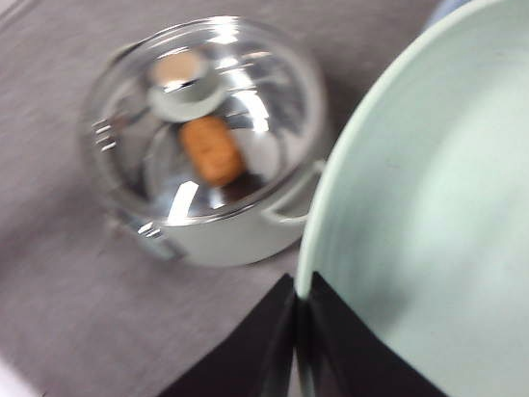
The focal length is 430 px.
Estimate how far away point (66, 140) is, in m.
0.61
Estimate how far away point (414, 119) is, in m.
0.14
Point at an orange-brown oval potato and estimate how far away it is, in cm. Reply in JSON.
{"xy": [207, 141], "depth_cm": 44.6}
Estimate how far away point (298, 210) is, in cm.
39.4
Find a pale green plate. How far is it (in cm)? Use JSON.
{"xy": [453, 227], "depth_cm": 16.6}
